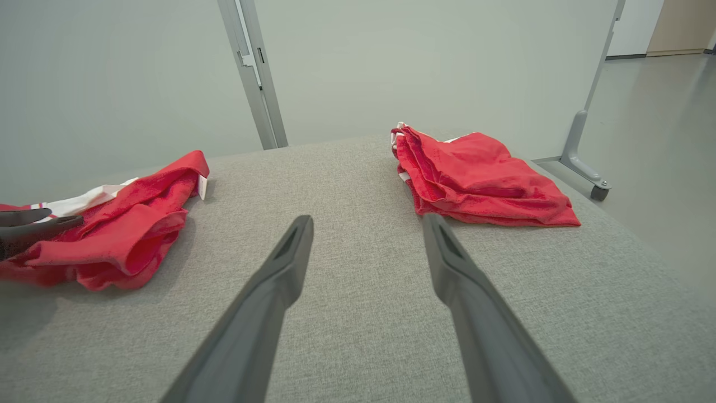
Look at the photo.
Question: camera to the surface at (147, 340) distance pls
[a] 40.7 centimeters [b] 19.9 centimeters
Answer: b

Question: Camera distance of the surface at (256, 163)?
[a] 5.4 centimeters [b] 21.5 centimeters [c] 10.8 centimeters [d] 42.9 centimeters
Answer: d

Question: Distance of the surface at (78, 242) from the lens?
[a] 22.3 centimeters [b] 31.5 centimeters [c] 44.4 centimeters
Answer: a

Question: Tell me the distance between the camera and the surface at (400, 328).
[a] 67.9 centimeters [b] 29.8 centimeters [c] 45.0 centimeters [d] 19.8 centimeters
Answer: d

Question: Compute the norm of the vector from the surface at (256, 163) to the surface at (147, 340).
[a] 45.6 centimeters [b] 28.1 centimeters
Answer: b

Question: Tell me by how much the surface at (575, 134) is farther from the camera than the surface at (380, 47).
[a] 35.8 centimeters [b] 6.1 centimeters [c] 11.0 centimeters [d] 19.8 centimeters
Answer: d

